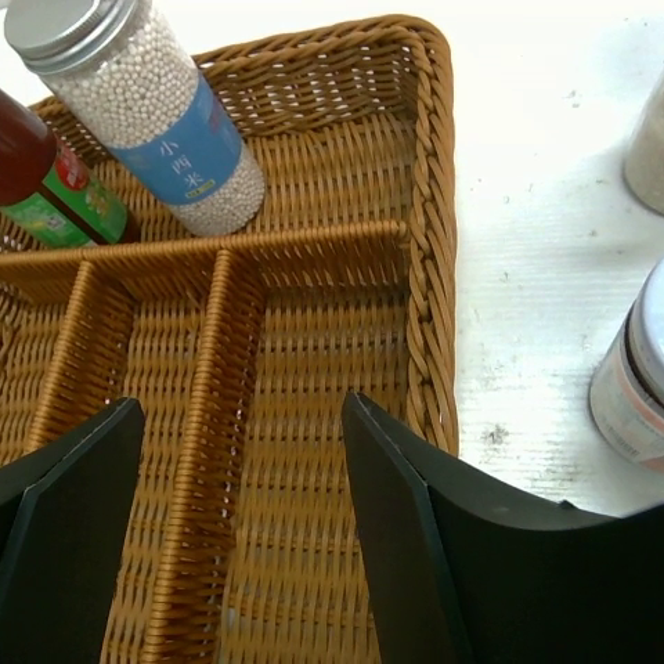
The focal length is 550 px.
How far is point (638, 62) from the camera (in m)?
0.282
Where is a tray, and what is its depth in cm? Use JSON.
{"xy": [240, 338], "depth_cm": 26.8}
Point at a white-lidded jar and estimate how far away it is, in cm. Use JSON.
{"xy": [111, 58], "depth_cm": 21.3}
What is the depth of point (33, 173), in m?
0.277
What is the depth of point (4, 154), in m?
0.263
